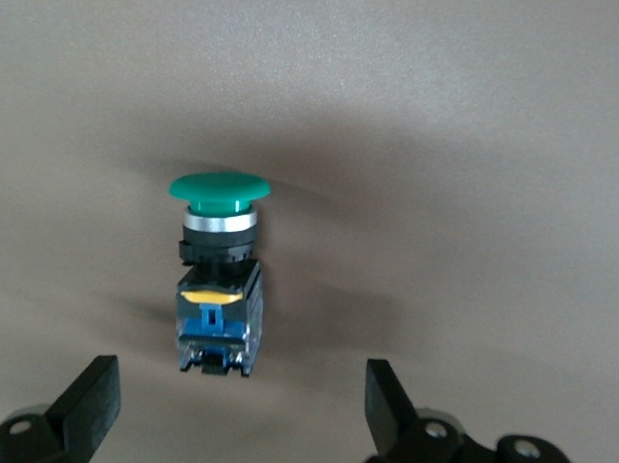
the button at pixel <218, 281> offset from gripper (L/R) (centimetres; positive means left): +1.0
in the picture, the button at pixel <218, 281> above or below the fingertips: above
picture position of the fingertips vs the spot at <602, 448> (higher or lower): higher
